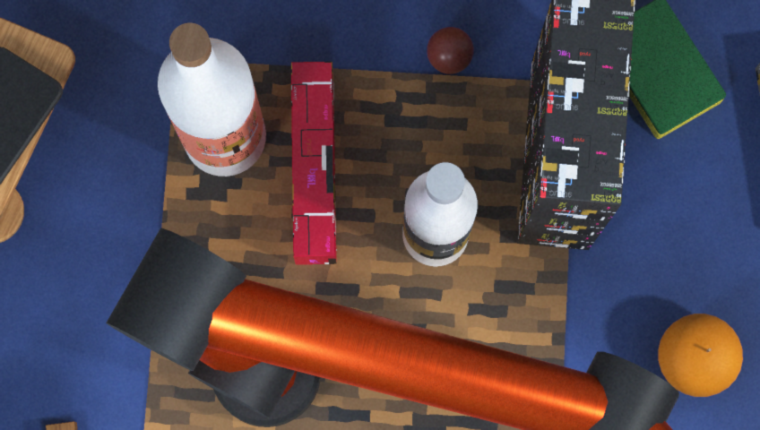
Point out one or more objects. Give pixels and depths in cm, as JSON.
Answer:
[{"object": "ball", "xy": [450, 50], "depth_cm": 155.1}, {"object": "sponge", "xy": [669, 72], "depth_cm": 156.8}]

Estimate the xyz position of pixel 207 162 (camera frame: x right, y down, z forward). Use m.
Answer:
(-0.152, -0.046, 1.521)

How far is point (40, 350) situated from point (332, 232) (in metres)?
0.28

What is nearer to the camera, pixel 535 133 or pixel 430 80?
pixel 535 133

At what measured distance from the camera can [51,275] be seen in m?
1.56

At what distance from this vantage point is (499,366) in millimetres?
1313

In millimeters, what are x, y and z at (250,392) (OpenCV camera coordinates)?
(-100, 137, 1324)

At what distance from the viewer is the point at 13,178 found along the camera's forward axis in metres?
1.45

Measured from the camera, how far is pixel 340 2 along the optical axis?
160.6 centimetres

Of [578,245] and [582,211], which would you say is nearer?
[582,211]

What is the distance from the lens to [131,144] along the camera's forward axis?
5.184 ft

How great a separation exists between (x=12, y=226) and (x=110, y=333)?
133mm

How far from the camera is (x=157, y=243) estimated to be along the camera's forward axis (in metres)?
1.25

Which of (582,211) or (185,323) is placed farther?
(582,211)

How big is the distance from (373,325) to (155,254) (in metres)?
0.17

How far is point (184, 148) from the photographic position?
157.7 cm

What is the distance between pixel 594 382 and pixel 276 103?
427 mm

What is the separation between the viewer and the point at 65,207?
1569 millimetres
